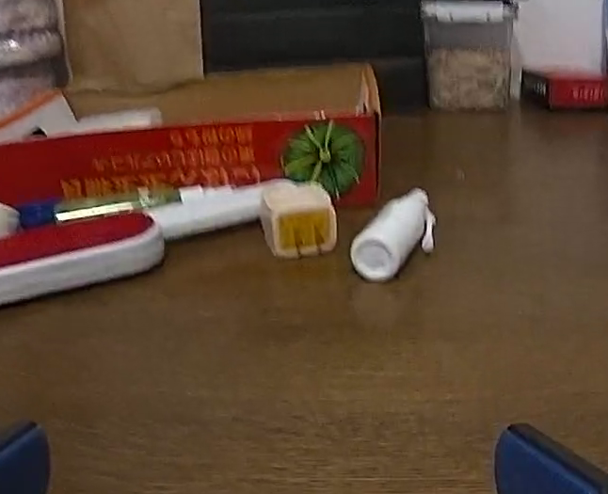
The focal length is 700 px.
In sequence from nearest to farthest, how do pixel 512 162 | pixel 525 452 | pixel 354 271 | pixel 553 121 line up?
pixel 525 452 → pixel 354 271 → pixel 512 162 → pixel 553 121

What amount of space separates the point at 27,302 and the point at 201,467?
197 mm

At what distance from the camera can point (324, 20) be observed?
2.551 ft

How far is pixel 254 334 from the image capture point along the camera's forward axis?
35.5 cm

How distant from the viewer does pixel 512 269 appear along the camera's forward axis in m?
0.405

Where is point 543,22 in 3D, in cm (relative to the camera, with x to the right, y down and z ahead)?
(31.5, -29.5, 85.0)

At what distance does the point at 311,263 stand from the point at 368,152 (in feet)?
0.366

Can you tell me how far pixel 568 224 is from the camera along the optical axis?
0.464 m

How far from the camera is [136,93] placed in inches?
28.25

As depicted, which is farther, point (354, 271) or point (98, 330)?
point (354, 271)

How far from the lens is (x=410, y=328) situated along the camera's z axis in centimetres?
34.8

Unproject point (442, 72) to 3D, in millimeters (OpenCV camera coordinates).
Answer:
(163, -204, 796)

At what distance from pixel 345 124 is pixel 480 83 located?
370 millimetres

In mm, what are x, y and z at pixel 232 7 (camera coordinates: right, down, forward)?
(-82, -282, 790)

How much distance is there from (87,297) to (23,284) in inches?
1.56

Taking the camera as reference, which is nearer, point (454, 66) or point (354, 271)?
point (354, 271)

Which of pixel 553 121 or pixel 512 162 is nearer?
pixel 512 162

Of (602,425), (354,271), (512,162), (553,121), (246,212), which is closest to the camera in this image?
(602,425)

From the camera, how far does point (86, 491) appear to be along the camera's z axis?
250 millimetres

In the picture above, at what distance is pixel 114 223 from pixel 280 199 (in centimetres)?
10.6

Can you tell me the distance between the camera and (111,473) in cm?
26.0

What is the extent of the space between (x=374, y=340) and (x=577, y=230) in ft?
0.647

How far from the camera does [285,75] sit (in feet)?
2.293
